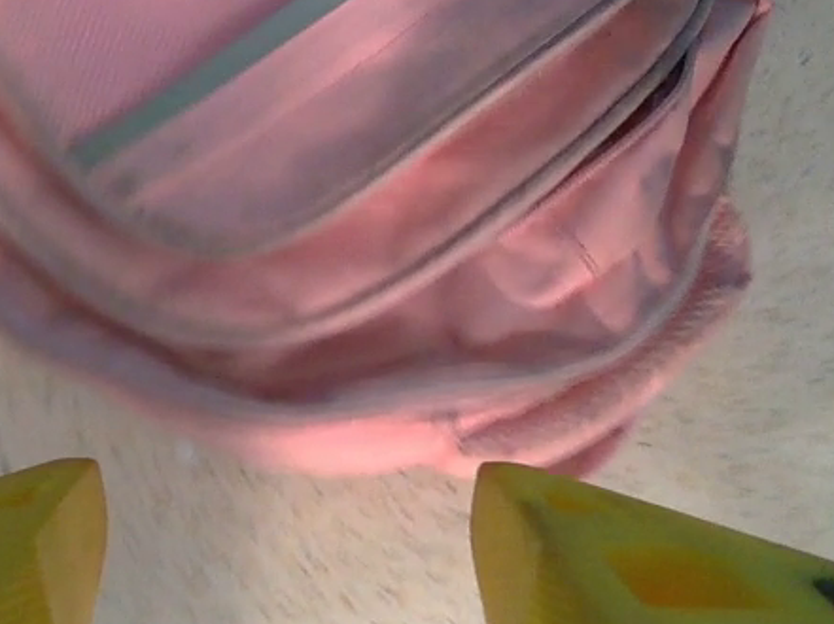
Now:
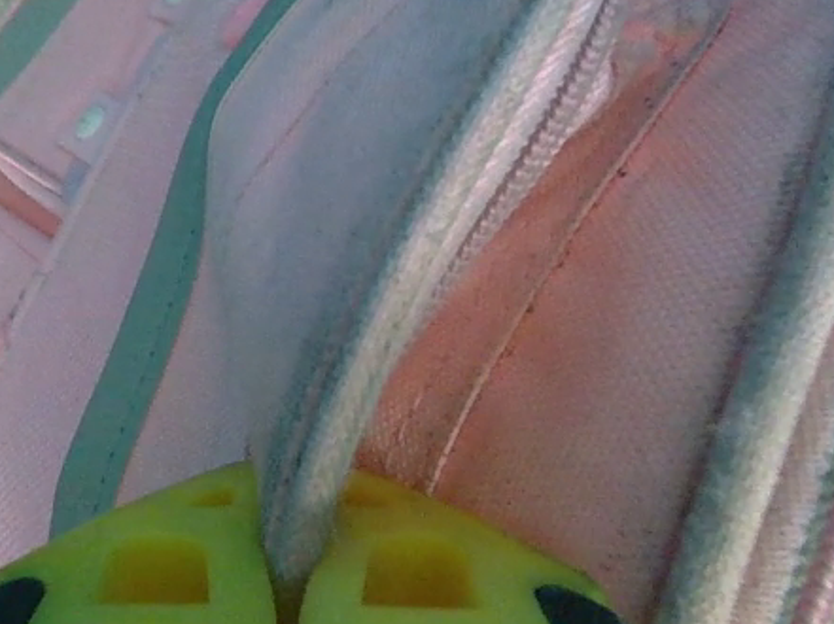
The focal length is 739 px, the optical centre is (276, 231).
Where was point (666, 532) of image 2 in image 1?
moved
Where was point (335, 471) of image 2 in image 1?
moved
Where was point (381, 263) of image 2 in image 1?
moved
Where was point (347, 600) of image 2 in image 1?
on the gripper
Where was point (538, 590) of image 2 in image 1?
on the gripper
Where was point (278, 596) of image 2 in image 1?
on the gripper
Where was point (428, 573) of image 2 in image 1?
on the gripper
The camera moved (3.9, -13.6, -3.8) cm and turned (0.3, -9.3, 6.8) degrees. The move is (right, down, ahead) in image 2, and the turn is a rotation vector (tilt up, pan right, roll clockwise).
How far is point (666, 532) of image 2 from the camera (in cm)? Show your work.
Match in image 1: it moved, so can't triangulate
Estimated depth ≈ 6.9 cm
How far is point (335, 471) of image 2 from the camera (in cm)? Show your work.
Match in image 1: it moved, so can't triangulate
Estimated depth ≈ 6.8 cm
